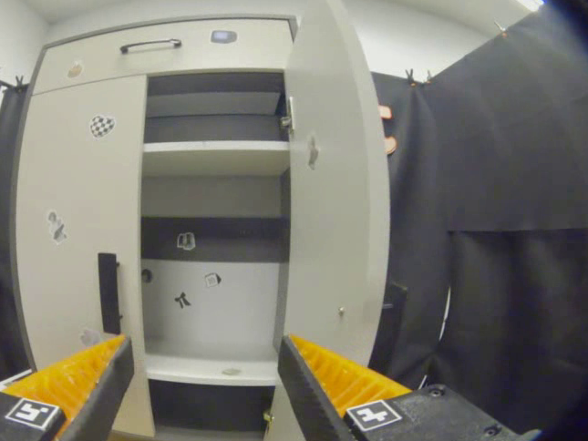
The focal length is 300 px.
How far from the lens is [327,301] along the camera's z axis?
26.3 centimetres

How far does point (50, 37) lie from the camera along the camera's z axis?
0.821m

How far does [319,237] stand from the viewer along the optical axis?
11.98 inches

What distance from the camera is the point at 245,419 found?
0.536m

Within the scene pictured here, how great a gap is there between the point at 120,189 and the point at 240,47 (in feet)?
1.153

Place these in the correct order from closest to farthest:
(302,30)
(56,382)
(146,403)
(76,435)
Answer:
(76,435) < (56,382) < (302,30) < (146,403)

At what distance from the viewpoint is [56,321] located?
13.74 inches

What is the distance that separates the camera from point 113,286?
0.346m

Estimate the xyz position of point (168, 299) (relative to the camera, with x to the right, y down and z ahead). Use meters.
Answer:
(-0.339, 0.253, 0.728)

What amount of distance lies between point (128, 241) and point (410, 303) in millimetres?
1075

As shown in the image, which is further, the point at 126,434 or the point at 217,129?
the point at 217,129

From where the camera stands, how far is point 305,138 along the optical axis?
0.351 meters

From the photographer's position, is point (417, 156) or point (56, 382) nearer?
point (56, 382)

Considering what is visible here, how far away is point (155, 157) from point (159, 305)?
1.654ft

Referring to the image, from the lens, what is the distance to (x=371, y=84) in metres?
0.189

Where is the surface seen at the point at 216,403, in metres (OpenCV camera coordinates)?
(-0.139, 0.470, 0.526)

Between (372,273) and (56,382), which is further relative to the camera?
(372,273)

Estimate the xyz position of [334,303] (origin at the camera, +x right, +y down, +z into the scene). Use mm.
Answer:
(38, 80, 245)

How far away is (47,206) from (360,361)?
0.496m

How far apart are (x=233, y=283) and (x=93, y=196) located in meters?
0.481

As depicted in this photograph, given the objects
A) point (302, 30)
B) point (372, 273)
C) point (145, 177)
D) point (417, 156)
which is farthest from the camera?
point (417, 156)

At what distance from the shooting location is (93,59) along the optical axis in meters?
0.374

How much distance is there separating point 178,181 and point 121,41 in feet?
1.408
